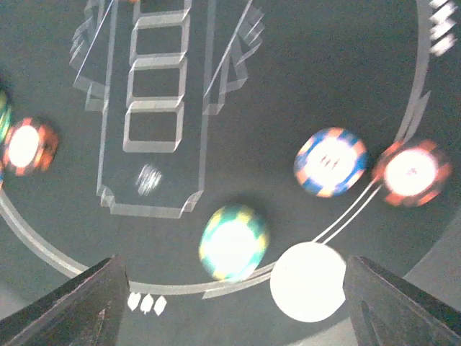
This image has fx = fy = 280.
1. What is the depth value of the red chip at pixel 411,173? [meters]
Its depth is about 0.173 m.
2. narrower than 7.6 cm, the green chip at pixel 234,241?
Yes
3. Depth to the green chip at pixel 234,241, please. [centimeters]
I'd estimate 17.5 cm.
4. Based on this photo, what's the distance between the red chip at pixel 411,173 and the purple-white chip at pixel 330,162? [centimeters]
~4.9 cm
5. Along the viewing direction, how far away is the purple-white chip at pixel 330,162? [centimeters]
The camera is 18.2 cm from the purple-white chip at pixel 330,162.
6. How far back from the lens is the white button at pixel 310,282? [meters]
Looks like 0.183 m.
